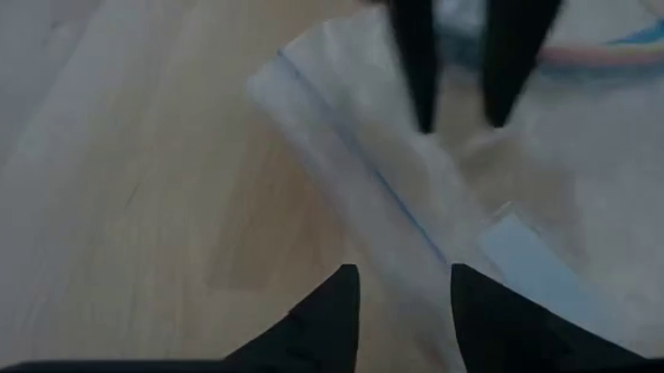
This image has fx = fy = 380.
required lateral move for the blue zip strip @ [343, 131] = left
forward distance from the jaw tips along the approach axis to the blue zip strip @ [343, 131] = 0.064 meters
